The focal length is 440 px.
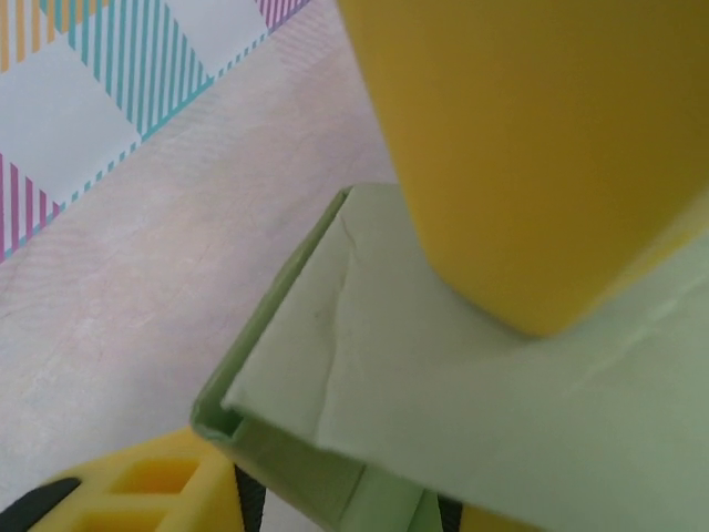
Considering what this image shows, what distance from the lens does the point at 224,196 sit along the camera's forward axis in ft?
0.852

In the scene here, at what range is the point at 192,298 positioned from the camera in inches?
8.37

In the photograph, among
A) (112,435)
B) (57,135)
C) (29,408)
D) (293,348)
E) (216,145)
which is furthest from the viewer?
(57,135)

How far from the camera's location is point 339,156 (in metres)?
0.249

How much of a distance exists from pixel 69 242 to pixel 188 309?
0.133 metres

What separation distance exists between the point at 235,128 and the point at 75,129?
5.17 inches

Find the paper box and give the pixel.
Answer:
(465, 388)

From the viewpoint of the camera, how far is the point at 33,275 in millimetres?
270

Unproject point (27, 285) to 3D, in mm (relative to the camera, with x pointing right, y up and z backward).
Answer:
(-198, -11, -266)

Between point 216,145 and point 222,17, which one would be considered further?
point 222,17

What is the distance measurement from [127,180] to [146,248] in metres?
0.089

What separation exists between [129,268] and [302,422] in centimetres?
22.1

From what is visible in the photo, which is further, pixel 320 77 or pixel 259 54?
pixel 259 54

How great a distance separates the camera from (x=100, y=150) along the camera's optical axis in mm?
350

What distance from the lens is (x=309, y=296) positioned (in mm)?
68

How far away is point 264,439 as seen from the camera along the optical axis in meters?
0.065

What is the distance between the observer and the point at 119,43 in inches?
13.35

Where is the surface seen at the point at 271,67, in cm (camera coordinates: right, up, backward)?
(-6.3, 16.5, -35.6)
